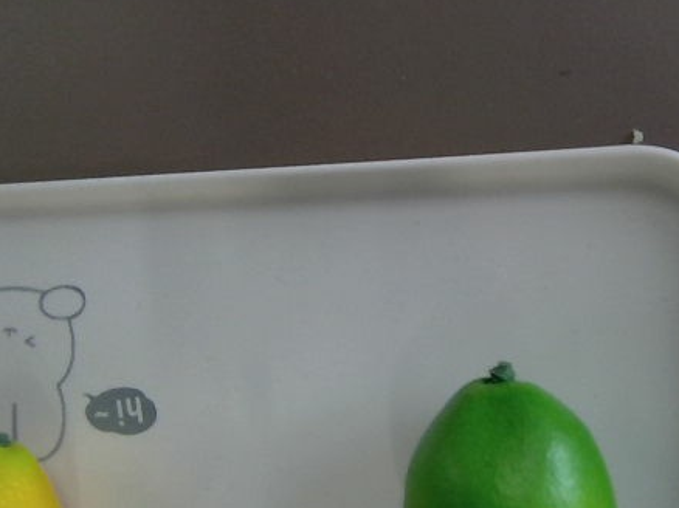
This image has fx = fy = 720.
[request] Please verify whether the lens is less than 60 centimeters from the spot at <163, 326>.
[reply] yes
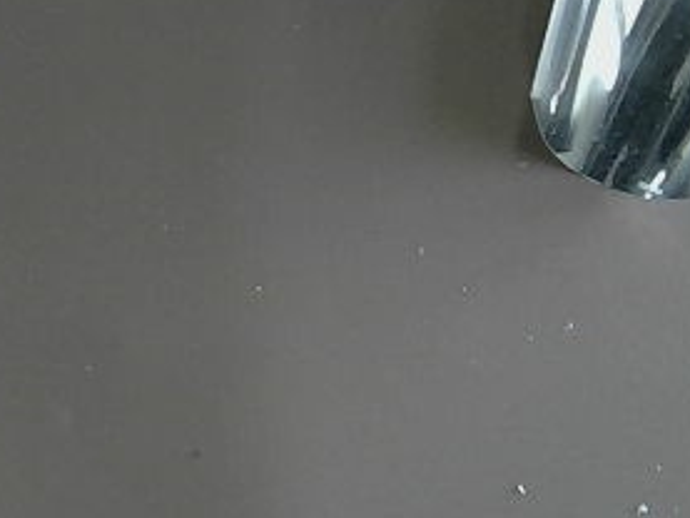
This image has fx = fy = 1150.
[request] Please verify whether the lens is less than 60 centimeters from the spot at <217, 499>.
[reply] yes
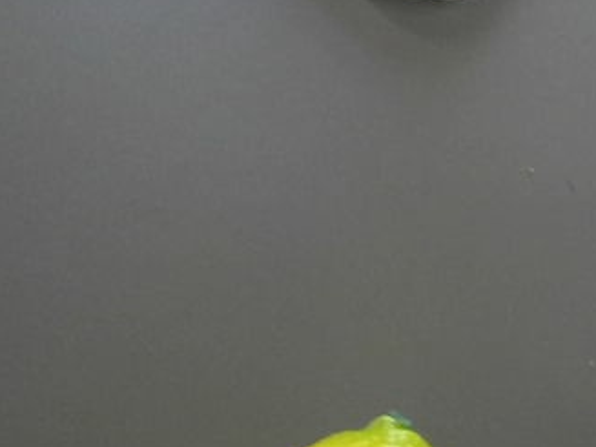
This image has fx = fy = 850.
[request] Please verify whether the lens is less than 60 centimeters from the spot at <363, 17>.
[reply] yes
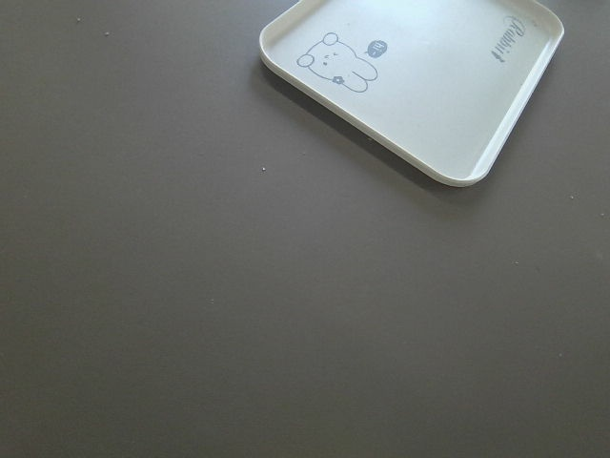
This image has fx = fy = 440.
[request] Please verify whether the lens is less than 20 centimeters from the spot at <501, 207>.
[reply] no
